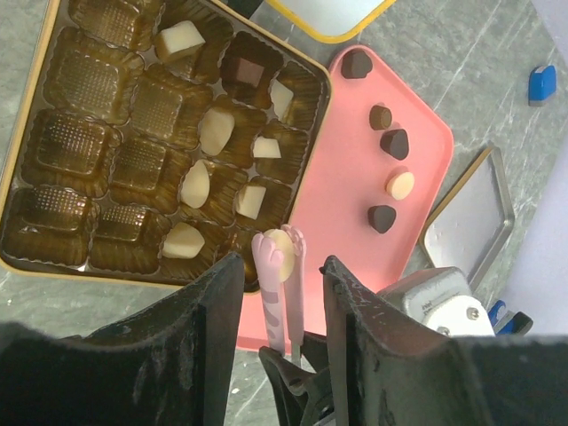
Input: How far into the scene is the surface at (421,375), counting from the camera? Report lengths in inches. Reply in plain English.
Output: Close to 1.7 inches.
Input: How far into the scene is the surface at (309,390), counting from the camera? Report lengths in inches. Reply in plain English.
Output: Close to 7.4 inches.
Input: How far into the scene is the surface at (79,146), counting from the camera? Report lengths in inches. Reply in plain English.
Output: Close to 9.9 inches.
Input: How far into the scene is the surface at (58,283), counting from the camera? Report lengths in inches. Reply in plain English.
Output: Close to 10.7 inches.
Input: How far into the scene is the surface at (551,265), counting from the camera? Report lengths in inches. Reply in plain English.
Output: Close to 27.1 inches.
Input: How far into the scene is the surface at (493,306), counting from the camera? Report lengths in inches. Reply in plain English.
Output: Close to 26.8 inches.
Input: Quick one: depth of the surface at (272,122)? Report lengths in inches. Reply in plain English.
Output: Depth: 11.4 inches.
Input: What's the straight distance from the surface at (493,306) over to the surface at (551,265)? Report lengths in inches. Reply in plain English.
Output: Somewhere around 5.4 inches.
